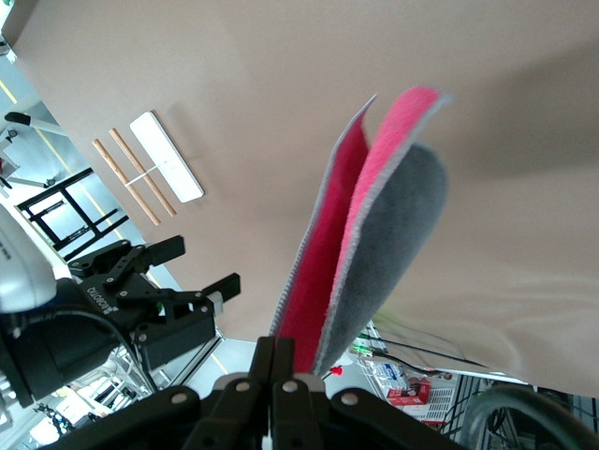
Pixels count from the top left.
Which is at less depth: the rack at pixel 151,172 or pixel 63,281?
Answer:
Pixel 63,281
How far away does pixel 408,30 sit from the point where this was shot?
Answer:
508 mm
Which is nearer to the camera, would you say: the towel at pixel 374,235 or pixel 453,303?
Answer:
The towel at pixel 374,235
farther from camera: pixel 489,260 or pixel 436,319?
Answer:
Pixel 436,319
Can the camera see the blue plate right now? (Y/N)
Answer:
N
